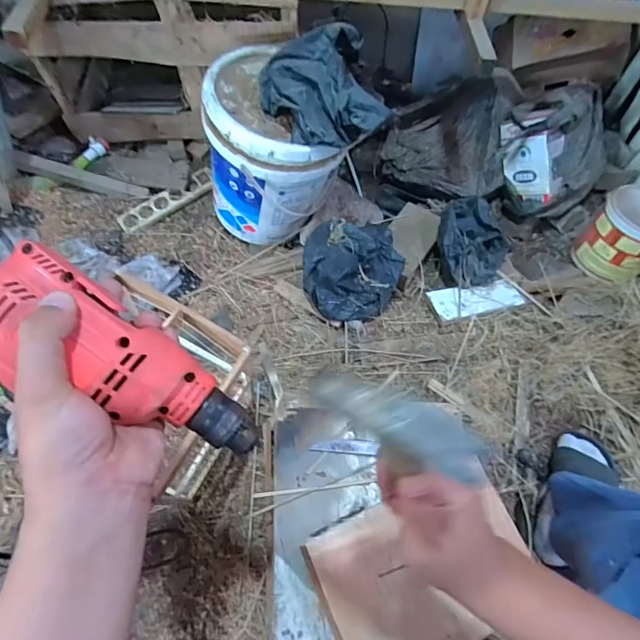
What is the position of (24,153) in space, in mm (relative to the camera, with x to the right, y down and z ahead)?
(-724, -408, 1053)

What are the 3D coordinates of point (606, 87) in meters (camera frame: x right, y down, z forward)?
(0.860, -0.700, 1.290)

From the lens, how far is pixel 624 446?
87.3 centimetres

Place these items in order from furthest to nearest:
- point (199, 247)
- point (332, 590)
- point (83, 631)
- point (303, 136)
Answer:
point (199, 247) → point (303, 136) → point (332, 590) → point (83, 631)

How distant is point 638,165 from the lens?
1.224 meters

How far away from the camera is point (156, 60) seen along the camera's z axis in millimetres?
943

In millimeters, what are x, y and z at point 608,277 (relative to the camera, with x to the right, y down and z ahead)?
(706, -104, 1049)

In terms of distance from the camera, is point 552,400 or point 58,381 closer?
point 58,381

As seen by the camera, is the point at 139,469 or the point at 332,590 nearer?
the point at 139,469

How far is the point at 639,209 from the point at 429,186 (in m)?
0.510

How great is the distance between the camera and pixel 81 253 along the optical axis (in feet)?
3.139

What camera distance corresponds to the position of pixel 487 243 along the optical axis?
105.4 centimetres

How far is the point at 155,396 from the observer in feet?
0.861

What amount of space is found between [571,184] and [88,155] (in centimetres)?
127.2

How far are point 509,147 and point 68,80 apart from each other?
114.0 centimetres

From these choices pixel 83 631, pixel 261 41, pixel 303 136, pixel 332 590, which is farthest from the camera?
pixel 261 41

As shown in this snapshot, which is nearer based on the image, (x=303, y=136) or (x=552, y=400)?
(x=303, y=136)

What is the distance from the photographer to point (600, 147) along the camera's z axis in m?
1.164

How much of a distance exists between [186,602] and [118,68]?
1.360m

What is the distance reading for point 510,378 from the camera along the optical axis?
938 millimetres

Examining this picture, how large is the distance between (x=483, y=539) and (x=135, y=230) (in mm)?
1034

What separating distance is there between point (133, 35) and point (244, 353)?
80.6 centimetres

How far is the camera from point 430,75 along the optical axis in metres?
1.407
